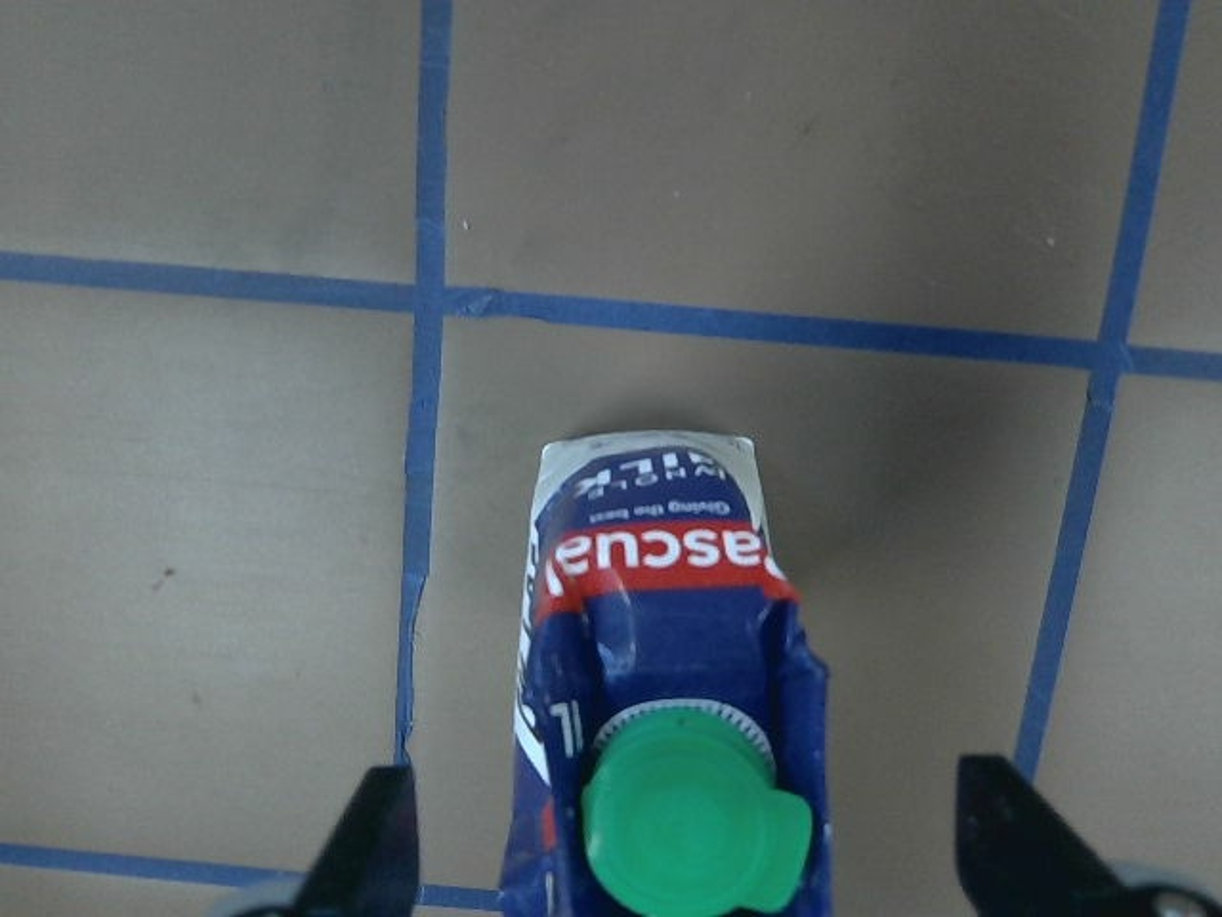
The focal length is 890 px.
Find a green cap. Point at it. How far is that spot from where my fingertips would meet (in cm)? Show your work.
Where the fingertips would meet: pixel (680, 778), depth ≈ 16.0 cm
Green cap: pixel (694, 835), depth ≈ 13.5 cm
Ahead = object depth - fingertip depth = 13.5 - 16.0 = -2.5 cm
Right of the fingertips ≈ 0.0 cm
Down from the fingertips ≈ 0.0 cm
Straight-line distance = √(ahead² + right² + down²) = √((-2.5)² + 0.0² + 0.0²) = 2.5 cm
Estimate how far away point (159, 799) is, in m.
0.354
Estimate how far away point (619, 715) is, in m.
0.146
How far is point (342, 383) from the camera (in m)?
0.316
